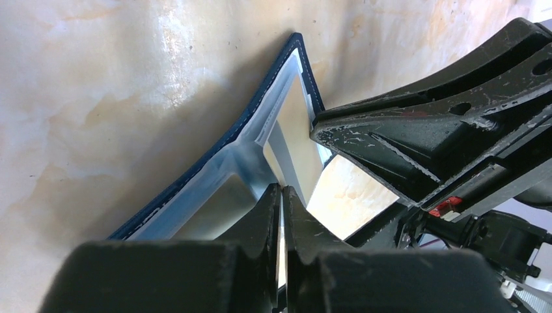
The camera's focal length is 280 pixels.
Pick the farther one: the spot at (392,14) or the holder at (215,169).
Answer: That's the spot at (392,14).
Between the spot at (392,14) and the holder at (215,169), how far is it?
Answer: I get 17.5 cm.
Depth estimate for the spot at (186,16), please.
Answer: I'd estimate 11.3 cm.
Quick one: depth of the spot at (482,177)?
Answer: It's 14.6 cm away.
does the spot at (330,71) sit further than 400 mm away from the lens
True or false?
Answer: false
